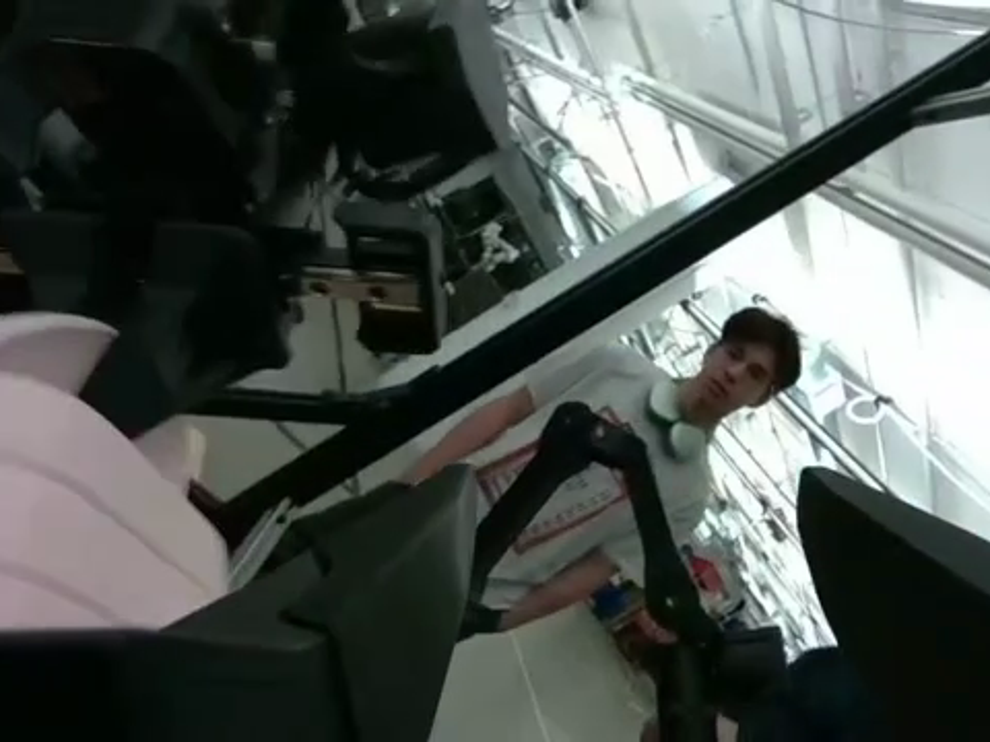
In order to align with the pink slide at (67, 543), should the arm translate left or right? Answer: left
